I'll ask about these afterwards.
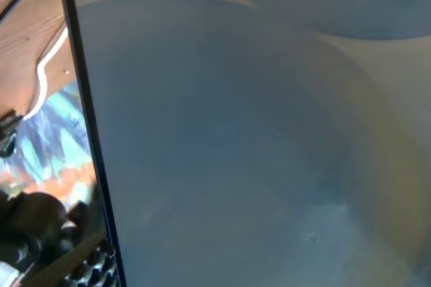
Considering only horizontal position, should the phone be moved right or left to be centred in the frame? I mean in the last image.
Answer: left
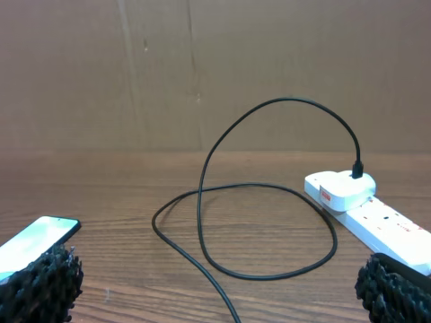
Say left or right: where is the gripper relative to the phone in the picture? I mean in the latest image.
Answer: right
